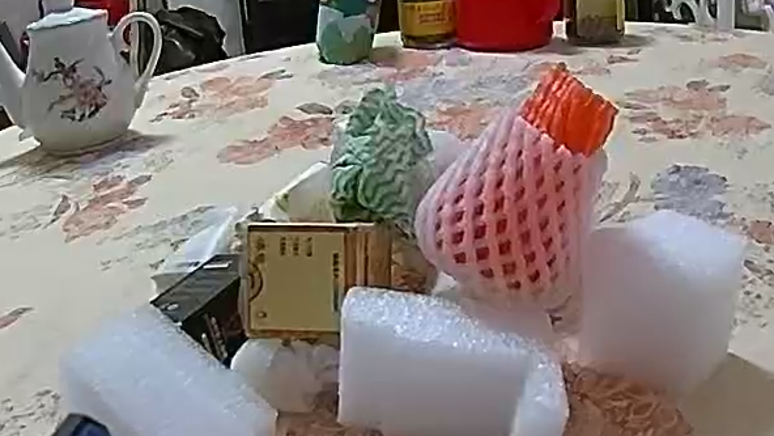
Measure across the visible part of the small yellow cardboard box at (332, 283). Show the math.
Physical span: about 6.9 cm
Opposite edges: (240, 281), (391, 285)
Span in pixels = sqrt((391 - 240)^2 + (285 - 281)^2) = 151 px
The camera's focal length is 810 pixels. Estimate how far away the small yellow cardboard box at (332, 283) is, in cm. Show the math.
Depth = focal length * physical span / span in pixels = 810 * 6.9 / 151 = 37.0 cm
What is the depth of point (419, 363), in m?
0.304
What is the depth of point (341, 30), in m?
1.091
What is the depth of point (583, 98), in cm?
31.8
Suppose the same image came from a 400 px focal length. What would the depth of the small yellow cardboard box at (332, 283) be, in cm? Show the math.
Depth = focal length * physical span / span in pixels = 400 * 6.9 / 151 = 18.3 cm
